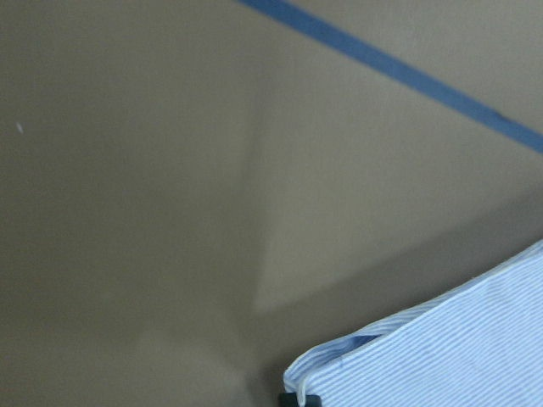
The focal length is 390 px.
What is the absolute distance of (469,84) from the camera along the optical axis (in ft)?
0.667

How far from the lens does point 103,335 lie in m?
0.163

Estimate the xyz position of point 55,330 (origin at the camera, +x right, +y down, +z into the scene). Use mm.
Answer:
(-87, 50, 158)

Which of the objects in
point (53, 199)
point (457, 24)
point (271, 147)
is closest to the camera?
point (53, 199)

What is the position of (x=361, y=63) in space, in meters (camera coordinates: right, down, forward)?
(0.043, -0.068, 0.189)

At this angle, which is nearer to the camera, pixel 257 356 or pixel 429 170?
pixel 257 356

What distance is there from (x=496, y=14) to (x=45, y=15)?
0.706 feet

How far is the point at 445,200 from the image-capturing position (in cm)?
20.5

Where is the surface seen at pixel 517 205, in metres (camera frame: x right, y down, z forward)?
(0.136, 0.000, 0.218)

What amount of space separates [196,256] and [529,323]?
7.25 inches

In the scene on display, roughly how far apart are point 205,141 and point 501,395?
202mm

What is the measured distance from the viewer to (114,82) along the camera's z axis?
0.162 metres

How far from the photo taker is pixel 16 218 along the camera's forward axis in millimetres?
151

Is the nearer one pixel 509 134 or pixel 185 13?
pixel 185 13

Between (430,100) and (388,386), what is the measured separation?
5.55 inches

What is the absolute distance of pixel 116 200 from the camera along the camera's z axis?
16.3 centimetres

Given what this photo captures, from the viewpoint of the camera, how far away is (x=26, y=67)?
0.153m

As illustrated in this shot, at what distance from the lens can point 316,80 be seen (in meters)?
0.184

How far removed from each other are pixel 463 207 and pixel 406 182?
1.47 inches

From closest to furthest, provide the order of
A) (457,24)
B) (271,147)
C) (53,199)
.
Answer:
(53,199), (271,147), (457,24)

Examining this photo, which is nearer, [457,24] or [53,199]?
[53,199]

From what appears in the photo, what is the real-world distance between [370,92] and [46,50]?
141 millimetres

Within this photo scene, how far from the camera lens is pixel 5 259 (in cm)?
15.0
